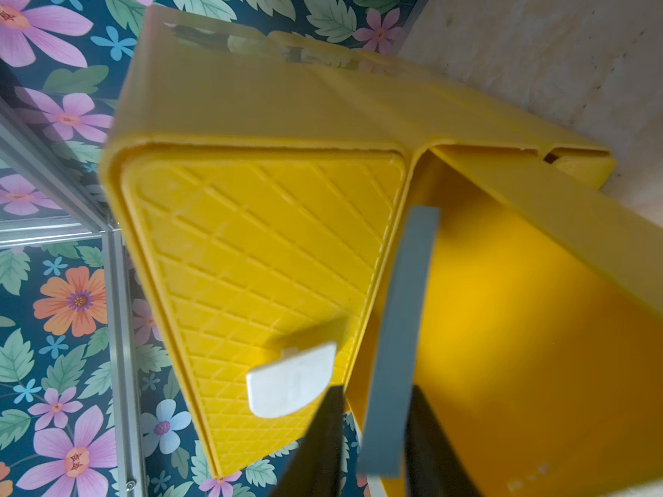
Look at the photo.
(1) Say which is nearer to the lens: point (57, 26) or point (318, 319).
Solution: point (318, 319)
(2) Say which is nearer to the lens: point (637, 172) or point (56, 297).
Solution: point (637, 172)
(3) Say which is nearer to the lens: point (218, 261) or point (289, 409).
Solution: point (218, 261)
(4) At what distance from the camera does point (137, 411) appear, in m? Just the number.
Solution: 0.569
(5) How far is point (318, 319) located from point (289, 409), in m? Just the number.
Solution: 0.043
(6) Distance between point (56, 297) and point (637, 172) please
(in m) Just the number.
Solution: 0.815
